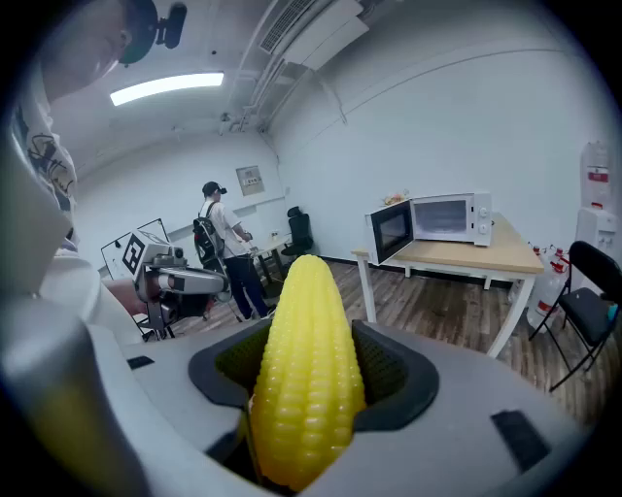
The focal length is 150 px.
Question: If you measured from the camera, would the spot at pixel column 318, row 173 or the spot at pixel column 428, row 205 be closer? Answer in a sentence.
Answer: The spot at pixel column 428, row 205 is closer.

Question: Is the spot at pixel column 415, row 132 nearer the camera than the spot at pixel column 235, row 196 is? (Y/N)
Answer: Y

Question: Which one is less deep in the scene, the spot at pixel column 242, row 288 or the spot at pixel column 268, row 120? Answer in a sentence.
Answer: The spot at pixel column 242, row 288 is the nearer one.

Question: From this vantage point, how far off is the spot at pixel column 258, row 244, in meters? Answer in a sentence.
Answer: That's 2.66 metres.

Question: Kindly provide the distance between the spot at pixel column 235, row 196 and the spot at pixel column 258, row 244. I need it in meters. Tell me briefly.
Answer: About 0.96 metres apart.

